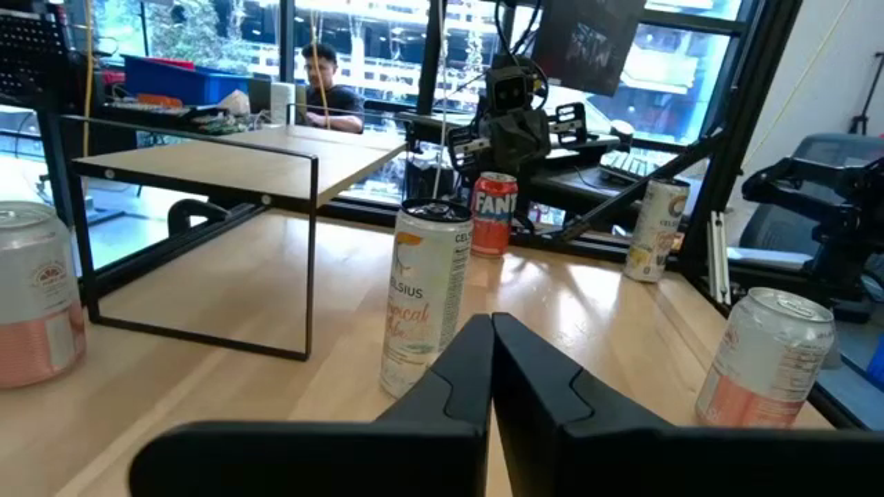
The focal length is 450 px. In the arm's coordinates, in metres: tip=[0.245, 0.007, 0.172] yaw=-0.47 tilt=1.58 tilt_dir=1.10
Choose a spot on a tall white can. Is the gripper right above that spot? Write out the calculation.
Tall white can: at (424, 298)
Spot straight below the gripper: below the picture
Gap right in the picture ≈ -0.013 m
Gap up in the picture ≈ 0.195 m
Picture right, in the arm's axes = (cos(yaw), sin(yaw)) = (cos(-0.47), sin(-0.47)) = (0.892, -0.453)
Picture up, in the arm's axes = (-sin(yaw), cos(yaw)) = (0.453, 0.892)
Move = gap right × picture right + gap up × picture up = -0.013 × (0.892, -0.453) + 0.195 × (0.453, 0.892) = (0.077, 0.180) m
New position = tip + move = (0.245, 0.007) + (0.077, 0.180) = (0.322, 0.187) m
Length of the move = √(0.077² + 0.180²) = 0.196 m
Lined up (within 0.02 m)? 0.196 ≥ 0.02, so no
